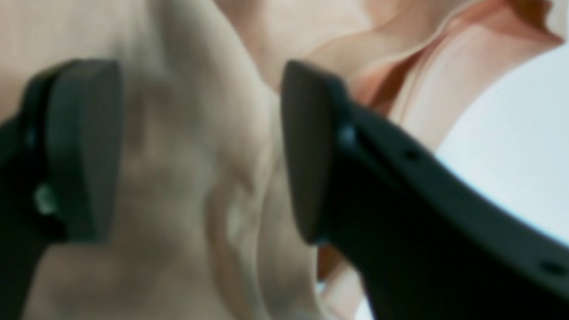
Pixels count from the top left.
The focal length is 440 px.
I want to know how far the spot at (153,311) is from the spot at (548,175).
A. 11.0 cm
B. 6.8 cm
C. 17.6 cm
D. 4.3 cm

C. 17.6 cm

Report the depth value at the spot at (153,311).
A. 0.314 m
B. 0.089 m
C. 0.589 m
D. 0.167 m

D. 0.167 m

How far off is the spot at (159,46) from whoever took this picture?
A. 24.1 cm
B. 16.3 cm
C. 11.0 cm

B. 16.3 cm

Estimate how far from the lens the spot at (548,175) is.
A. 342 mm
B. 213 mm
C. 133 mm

B. 213 mm

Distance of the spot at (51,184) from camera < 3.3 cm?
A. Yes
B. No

B. No

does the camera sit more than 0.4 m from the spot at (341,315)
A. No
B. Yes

A. No

